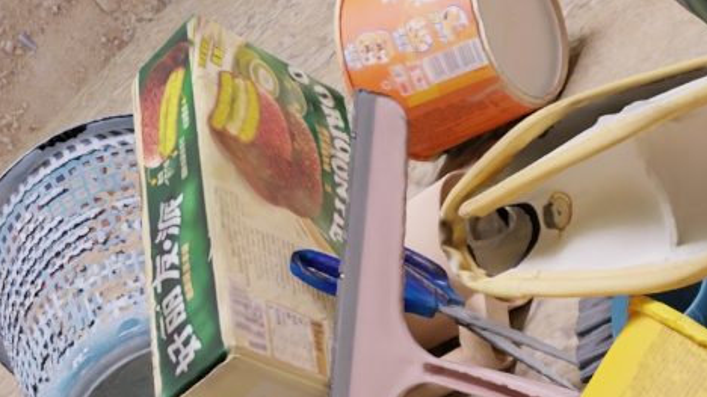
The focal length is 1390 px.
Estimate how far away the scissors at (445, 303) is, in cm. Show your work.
Edges: (293, 251), (576, 363)
Real size parallel to the image plane ≈ 14.9 cm
Size in the image = √((576 - 293)² + (363 - 251)²) = 304 px
Depth = focal length × real size / size in the image = 1390 × 14.9 / 304 = 68.1 cm
